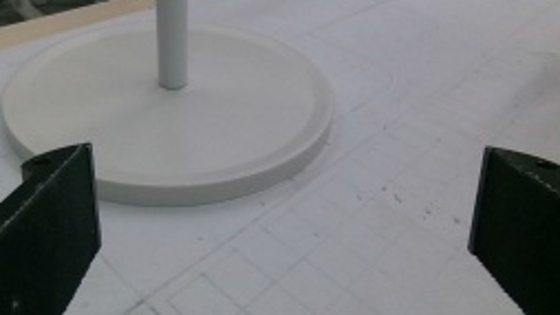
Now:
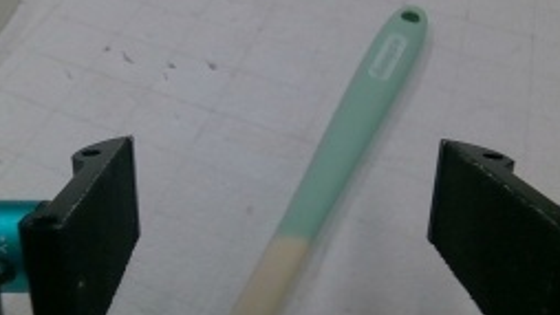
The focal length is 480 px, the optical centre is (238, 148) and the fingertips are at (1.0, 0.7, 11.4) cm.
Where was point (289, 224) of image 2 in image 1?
out of view
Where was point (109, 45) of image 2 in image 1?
[385, 186]
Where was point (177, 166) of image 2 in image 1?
[433, 275]
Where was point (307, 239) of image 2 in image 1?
out of view
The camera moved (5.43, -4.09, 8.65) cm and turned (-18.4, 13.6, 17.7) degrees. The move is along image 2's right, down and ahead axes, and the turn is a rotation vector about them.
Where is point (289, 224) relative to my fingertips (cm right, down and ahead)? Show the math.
Same point in image 1: out of view, so can't triangulate
Depth ≈ 13.2 cm
Right of the camera = (x - centre x) * depth / focal length = (289 - 238) * 13.2 / 480 = 1.4 cm
Down from the camera = (y - centre y) * depth / focal length = (224 - 148) * 13.2 / 480 = 2.1 cm
Offset = (right, down, depth) - fingertips = (1.4, 2.1, 13.2) - (1.0, 0.7, 11.4) = (0.4, 1.4, 1.8) cm
Would closing now pinch that exact spot? no
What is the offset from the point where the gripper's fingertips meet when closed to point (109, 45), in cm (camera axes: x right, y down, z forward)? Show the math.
Same point in image 1: (385, 186)
Lens distortion: small
Corrected for the turn = (385, 186) rotated by (18.4, -13.6, -17.7) degrees = (251, 3)
Shift in x = 251 - 109 = 142 px
Pixels from centre = 251 - 238 = 13 px
Depth = (focal length * move right - pixels from centre * move ahead) / shift = (480 * 5.43 - 13 * 8.65) / 142 = (2606.4 - 112.45) / 142 = 2493.95 / 142 = 17.6 cm
Right of the camera = (x - centre x) * depth / focal length = (109 - 238) * 17.6 / 480 = -4.7 cm
Down from the camera = (y - centre y) * depth / focal length = (45 - 148) * 17.6 / 480 = -3.8 cm
Offset = (right, down, depth) - fingertips = (-4.7, -3.8, 17.6) - (1.0, 0.7, 11.4) = (-5.7, -4.5, 6.2) cm
Would closing now pinch that exact spot? no
